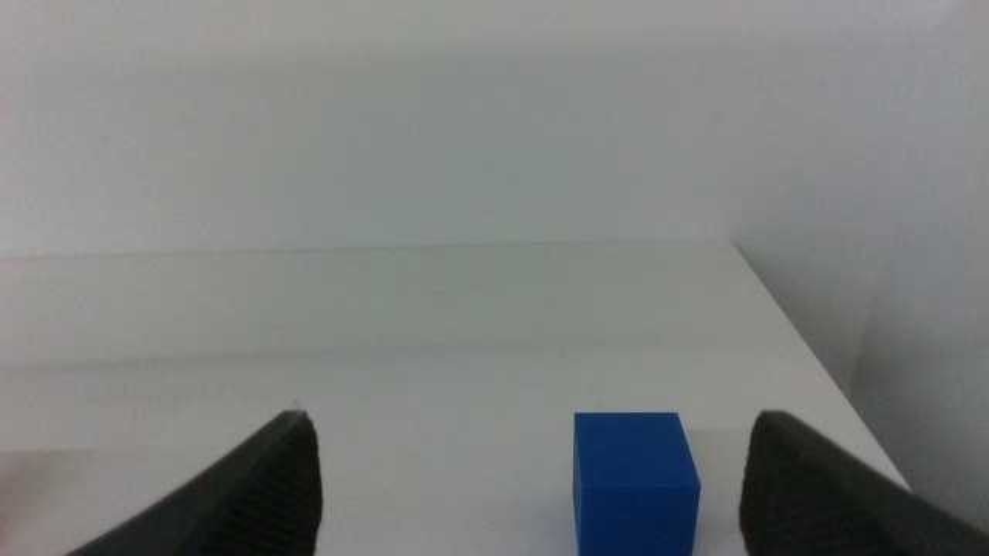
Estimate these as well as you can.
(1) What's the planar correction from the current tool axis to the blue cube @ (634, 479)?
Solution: right: 5.4 centimetres, down: 11.0 centimetres
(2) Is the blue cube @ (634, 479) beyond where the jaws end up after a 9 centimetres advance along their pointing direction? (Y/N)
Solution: Y
